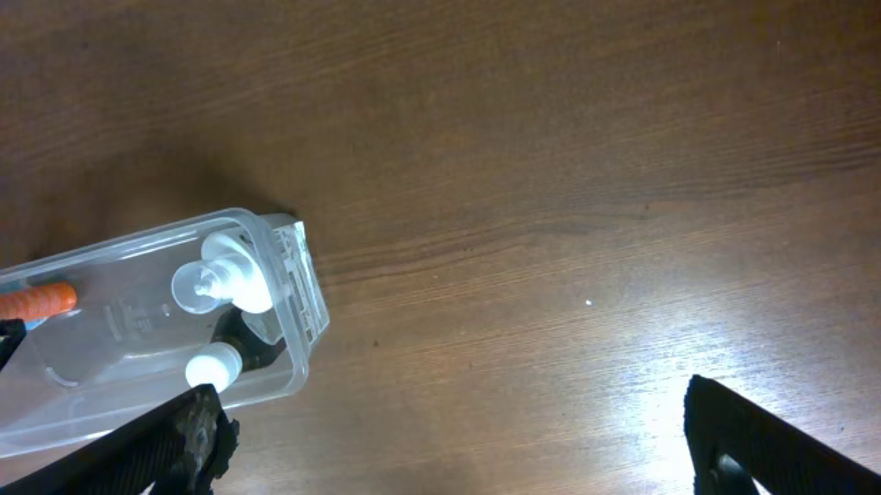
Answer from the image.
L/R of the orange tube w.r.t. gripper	left
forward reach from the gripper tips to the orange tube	0.244 meters
